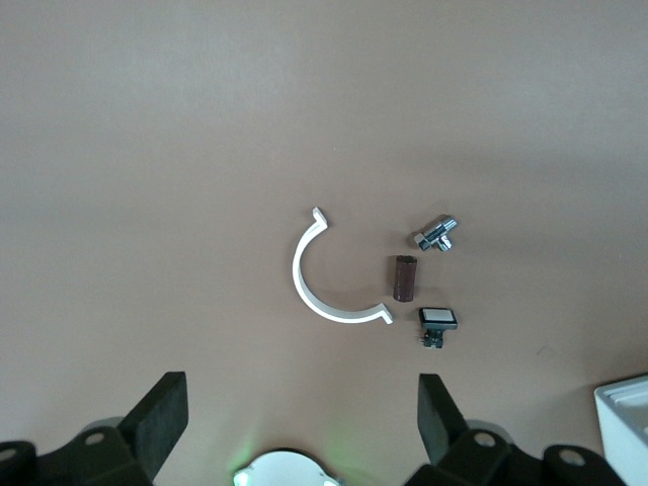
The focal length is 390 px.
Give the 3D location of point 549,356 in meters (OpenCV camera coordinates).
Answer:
(0.346, 0.171, 0.606)

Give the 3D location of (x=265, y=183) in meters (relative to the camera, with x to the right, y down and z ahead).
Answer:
(-0.084, -0.087, 0.537)

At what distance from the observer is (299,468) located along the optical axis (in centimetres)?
67.2

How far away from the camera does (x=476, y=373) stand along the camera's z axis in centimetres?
62.3

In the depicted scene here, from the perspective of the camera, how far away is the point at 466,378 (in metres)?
0.626

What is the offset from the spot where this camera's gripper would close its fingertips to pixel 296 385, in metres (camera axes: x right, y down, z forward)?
(-0.041, 0.166, 0.483)

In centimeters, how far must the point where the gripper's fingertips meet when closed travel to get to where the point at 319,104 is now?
41.5

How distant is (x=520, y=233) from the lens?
543mm

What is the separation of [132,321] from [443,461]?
24.73 inches

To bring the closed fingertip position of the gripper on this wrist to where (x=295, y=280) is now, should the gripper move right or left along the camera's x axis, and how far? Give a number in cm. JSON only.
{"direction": "left", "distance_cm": 3.5}

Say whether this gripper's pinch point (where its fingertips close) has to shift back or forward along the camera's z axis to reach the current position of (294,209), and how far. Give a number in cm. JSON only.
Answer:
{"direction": "forward", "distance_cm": 38.3}

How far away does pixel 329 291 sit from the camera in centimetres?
58.7

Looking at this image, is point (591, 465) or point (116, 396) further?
point (116, 396)

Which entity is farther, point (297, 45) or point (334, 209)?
point (334, 209)

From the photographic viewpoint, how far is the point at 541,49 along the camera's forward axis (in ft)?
1.528

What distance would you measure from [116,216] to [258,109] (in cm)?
25.9

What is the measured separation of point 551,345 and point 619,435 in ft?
0.497

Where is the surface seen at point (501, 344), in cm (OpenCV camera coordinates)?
(27.0, 15.1, 60.3)

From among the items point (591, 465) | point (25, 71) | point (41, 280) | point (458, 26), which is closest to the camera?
point (591, 465)

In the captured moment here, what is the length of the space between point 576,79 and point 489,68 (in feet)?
0.352

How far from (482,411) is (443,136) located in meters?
0.453

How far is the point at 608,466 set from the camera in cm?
9.3

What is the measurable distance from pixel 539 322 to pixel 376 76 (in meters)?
0.428

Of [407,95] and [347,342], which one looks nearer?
[407,95]

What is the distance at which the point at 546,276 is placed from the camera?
56.3 cm

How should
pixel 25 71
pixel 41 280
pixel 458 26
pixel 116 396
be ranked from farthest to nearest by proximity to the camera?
1. pixel 116 396
2. pixel 41 280
3. pixel 25 71
4. pixel 458 26

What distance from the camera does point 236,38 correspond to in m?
0.479
